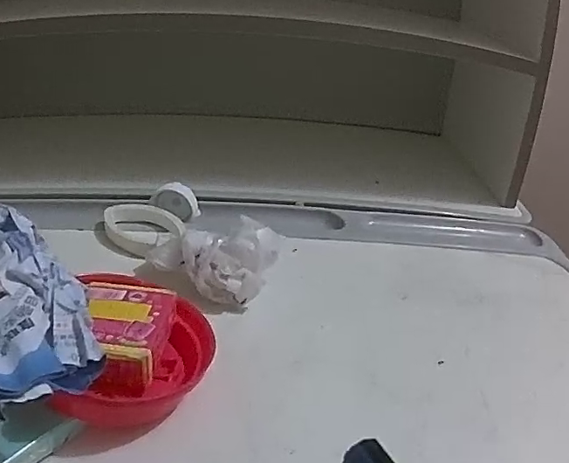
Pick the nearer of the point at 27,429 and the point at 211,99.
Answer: The point at 27,429
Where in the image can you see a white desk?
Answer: 425,394
